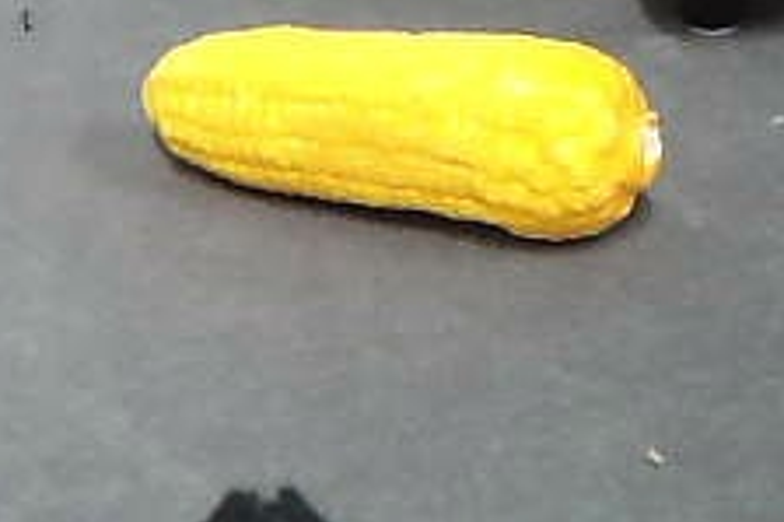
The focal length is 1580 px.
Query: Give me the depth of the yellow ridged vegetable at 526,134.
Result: 13.9 inches
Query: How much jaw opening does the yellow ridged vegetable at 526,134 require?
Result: 1.7 inches
